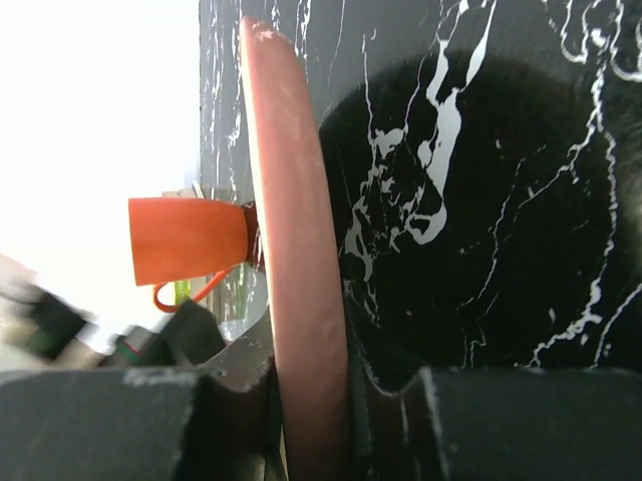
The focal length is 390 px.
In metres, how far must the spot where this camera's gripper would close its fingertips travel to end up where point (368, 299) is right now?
0.036

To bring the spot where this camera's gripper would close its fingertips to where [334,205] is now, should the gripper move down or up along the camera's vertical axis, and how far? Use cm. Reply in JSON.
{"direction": "up", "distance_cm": 3.9}

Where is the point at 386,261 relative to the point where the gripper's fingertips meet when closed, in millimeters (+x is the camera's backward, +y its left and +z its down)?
(-12, -27, -13)

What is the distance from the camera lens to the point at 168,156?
66.7 centimetres

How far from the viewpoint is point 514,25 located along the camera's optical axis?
9.8 centimetres

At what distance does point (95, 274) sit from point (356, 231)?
2.370ft

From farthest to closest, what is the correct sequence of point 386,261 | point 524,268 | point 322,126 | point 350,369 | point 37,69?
1. point 37,69
2. point 322,126
3. point 386,261
4. point 524,268
5. point 350,369

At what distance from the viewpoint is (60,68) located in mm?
543

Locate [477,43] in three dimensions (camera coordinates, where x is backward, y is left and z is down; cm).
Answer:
(-10.9, -4.3, -5.6)

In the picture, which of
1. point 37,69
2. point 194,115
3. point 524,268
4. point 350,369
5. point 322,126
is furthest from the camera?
point 194,115

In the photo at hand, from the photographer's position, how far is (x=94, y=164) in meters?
0.632

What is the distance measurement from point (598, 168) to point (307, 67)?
0.557 feet

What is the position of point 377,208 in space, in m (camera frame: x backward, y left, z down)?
(-0.165, -0.022, -0.015)

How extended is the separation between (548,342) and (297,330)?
0.065 m

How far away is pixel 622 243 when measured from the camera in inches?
3.16

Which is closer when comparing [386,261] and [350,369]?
[350,369]

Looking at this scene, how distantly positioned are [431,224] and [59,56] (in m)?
0.622

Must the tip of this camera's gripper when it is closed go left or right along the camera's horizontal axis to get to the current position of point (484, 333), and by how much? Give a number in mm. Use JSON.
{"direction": "right", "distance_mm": 49}

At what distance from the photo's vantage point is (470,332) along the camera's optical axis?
122mm

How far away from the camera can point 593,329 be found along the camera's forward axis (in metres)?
0.087

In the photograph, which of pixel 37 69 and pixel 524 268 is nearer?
pixel 524 268

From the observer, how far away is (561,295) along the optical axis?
93 millimetres

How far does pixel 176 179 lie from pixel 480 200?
0.667 metres

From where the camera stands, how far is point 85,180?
2.100 ft

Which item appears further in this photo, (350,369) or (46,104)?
(46,104)

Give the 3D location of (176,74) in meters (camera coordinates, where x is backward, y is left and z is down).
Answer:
(-0.601, 0.229, -0.262)

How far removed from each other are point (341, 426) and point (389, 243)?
0.298ft
